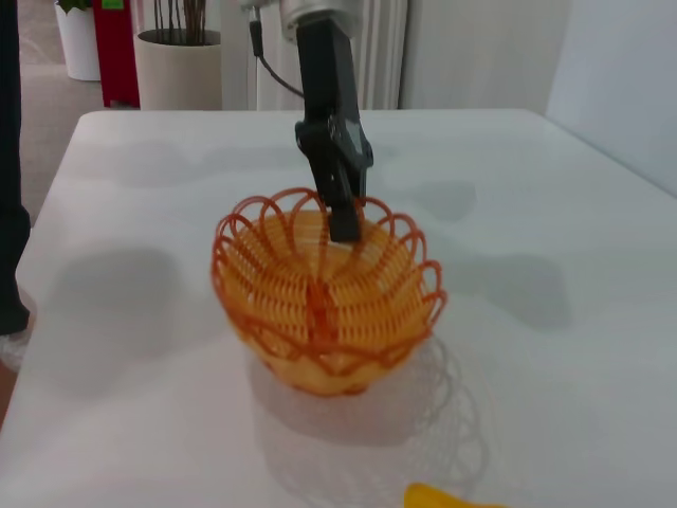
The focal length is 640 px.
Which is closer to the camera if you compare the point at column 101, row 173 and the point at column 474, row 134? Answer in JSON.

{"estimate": "point at column 101, row 173"}

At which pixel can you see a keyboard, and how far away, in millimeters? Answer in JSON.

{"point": null, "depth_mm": null}

